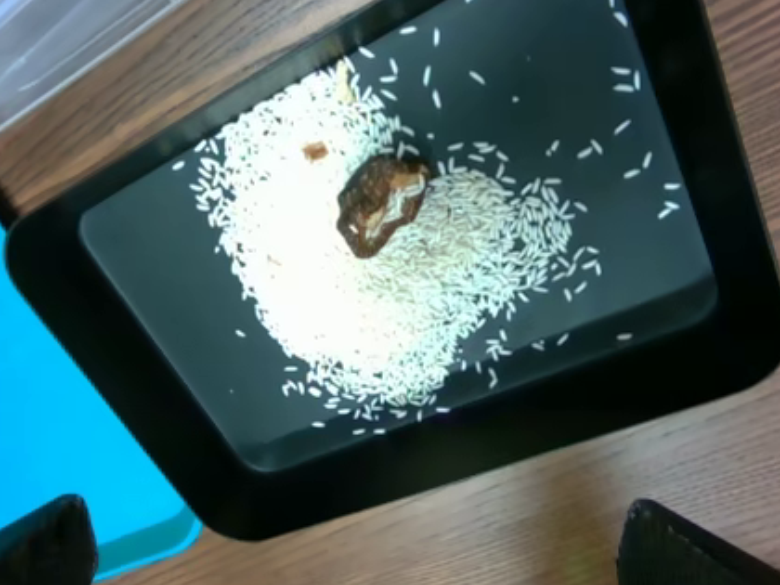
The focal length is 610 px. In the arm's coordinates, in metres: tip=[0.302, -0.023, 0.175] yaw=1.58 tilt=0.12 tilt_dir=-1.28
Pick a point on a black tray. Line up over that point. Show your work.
Black tray: pixel (730, 340)
Spot straight below the gripper: (402, 214)
Offset right in the picture ≈ 0.138 m
Offset up in the picture ≈ -0.048 m
Picture right, in the arm's axes = (cos(yaw), sin(yaw)) = (cos(1.58), sin(1.58)) = (-0.009, 1.000)
Picture up, in the arm's axes = (-sin(yaw), cos(yaw)) = (-1.000, -0.009)
Move = offset right × picture right + offset up × picture up = 0.138 × (-0.009, 1.000) + (-0.048) × (-1.000, -0.009) = (0.047, 0.138) m
New position = tip + move = (0.302, -0.023) + (0.047, 0.138) = (0.349, 0.115) m
Length of the move = √(0.047² + 0.138²) = 0.146 m
Already lined up (within 0.02 m)? 0.146 ≥ 0.02, so no
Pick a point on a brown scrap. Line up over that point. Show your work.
Brown scrap: pixel (381, 197)
Spot straight below the gripper: (402, 214)
Offset right in the picture ≈ -0.008 m
Offset up in the picture ≈ 0.008 m
Picture right, in the arm's axes = (cos(yaw), sin(yaw)) = (cos(1.58), sin(1.58)) = (-0.009, 1.000)
Picture up, in the arm's axes = (-sin(yaw), cos(yaw)) = (-1.000, -0.009)
Move = offset right × picture right + offset up × picture up = -0.008 × (-0.009, 1.000) + 0.008 × (-1.000, -0.009) = (-0.008, -0.008) m
New position = tip + move = (0.302, -0.023) + (-0.008, -0.008) = (0.294, -0.031) m
Length of the move = √((-0.008)² + (-0.008)²) = 0.011 m
Already lined up (within 0.02 m)? 0.011 < 0.02, so yes
